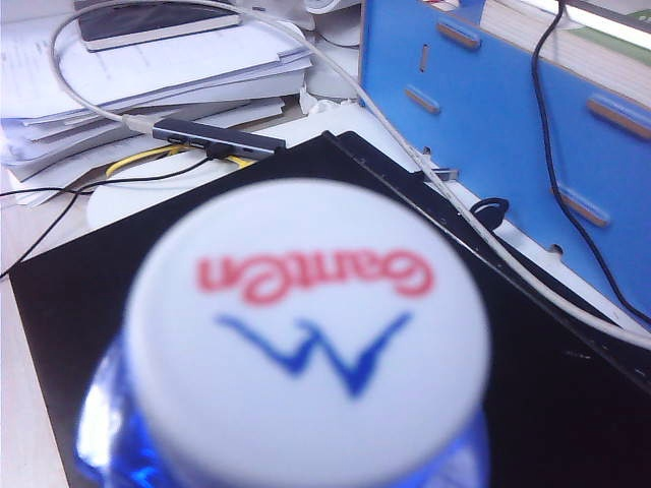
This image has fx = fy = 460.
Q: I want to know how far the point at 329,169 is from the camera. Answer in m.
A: 0.344
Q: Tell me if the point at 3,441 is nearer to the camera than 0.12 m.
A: No.
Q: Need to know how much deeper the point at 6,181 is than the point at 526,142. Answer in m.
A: 0.160
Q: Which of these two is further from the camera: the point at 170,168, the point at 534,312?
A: point at 170,168
